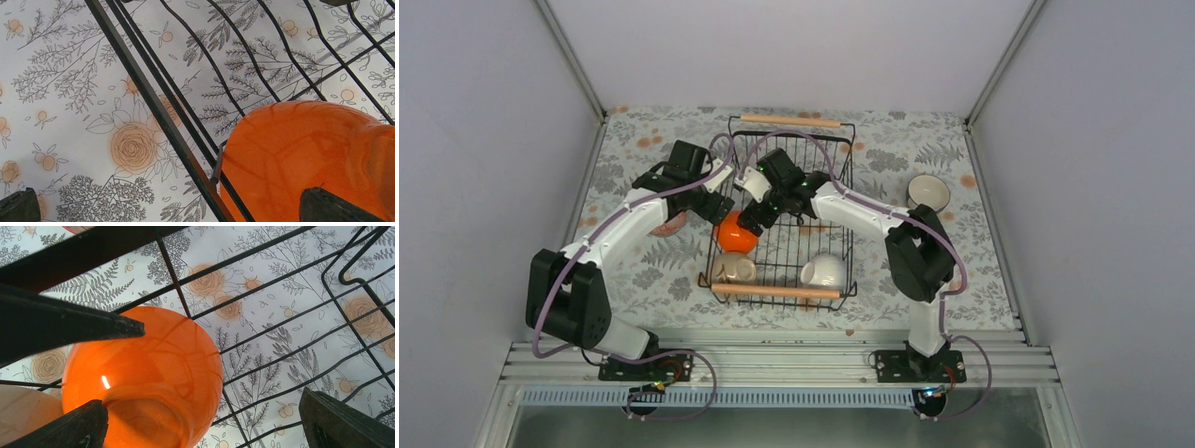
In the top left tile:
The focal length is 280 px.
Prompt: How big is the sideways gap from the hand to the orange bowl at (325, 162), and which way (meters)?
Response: 0.070 meters to the right.

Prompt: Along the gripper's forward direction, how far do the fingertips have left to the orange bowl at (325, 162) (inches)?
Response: 1.1 inches.

